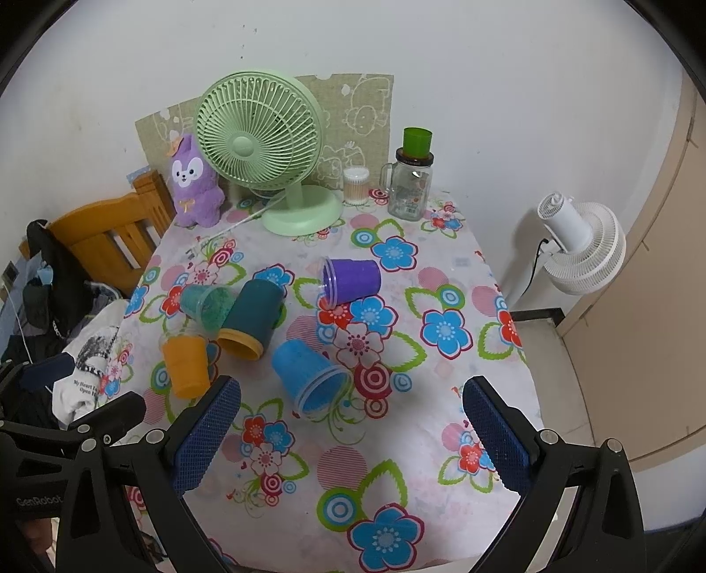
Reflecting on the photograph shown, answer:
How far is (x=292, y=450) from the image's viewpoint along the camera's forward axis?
287 millimetres

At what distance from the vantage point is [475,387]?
0.323ft

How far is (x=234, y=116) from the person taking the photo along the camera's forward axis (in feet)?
0.936

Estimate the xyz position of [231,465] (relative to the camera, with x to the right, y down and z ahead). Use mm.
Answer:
(-149, 204, 270)

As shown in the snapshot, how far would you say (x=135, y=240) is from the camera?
2.037 ft

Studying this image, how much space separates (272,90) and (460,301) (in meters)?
0.421

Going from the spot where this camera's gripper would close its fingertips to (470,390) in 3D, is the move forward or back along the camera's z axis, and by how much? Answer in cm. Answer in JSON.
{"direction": "back", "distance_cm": 2.5}

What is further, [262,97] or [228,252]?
[228,252]

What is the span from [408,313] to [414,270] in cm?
9.1

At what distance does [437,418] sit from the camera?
0.307 metres

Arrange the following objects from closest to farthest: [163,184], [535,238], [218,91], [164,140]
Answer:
[218,91], [164,140], [163,184], [535,238]

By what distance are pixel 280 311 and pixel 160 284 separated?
284mm

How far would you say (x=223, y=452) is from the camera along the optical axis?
0.279 m

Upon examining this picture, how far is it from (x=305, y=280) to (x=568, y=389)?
138.2cm

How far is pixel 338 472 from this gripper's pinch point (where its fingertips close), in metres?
0.216

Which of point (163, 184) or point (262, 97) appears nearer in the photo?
point (262, 97)

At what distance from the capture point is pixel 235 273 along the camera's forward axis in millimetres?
459

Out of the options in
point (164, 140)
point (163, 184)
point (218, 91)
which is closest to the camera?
point (218, 91)

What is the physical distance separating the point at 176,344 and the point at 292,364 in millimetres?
163

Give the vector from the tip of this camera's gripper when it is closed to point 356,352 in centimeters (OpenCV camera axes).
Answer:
(0.7, 3.3, 23.7)

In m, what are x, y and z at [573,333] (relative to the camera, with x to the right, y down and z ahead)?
(1.156, 0.165, 1.056)

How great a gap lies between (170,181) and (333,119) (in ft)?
1.451

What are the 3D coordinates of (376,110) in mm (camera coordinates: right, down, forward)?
(54, -405, 469)

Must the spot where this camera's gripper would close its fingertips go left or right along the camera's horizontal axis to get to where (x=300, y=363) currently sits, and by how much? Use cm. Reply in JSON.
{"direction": "left", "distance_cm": 5.7}

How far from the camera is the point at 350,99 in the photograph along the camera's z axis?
0.448 meters

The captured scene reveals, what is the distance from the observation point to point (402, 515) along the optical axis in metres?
0.236

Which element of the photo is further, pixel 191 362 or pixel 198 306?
pixel 198 306
